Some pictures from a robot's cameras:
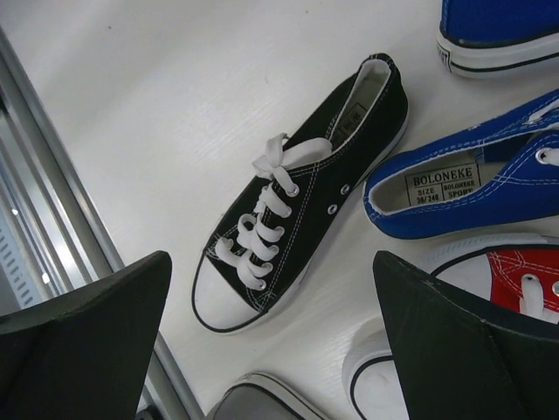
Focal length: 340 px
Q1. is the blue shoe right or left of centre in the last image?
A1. right

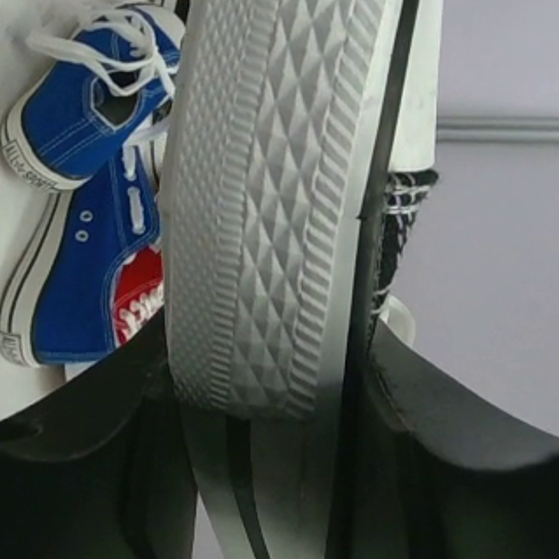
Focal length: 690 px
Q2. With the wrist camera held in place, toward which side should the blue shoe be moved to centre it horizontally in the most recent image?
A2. right

